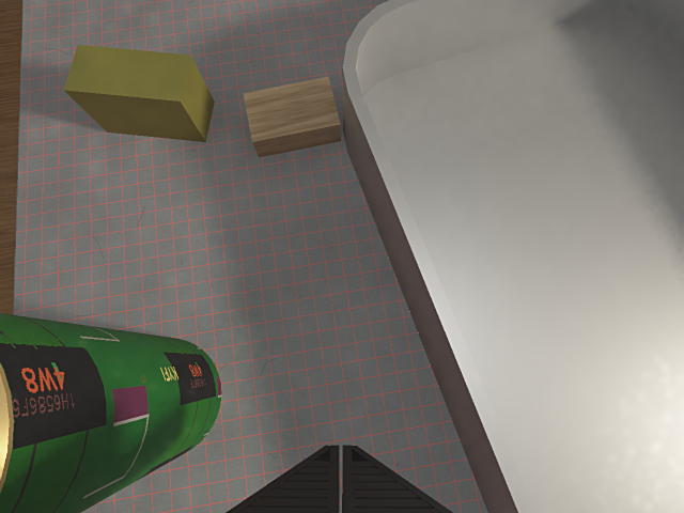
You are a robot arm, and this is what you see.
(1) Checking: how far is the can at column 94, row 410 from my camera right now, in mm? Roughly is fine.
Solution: 95
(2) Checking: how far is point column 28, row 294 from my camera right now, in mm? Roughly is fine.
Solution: 208
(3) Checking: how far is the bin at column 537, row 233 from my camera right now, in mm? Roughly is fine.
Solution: 211
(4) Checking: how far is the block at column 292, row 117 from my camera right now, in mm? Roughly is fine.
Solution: 213
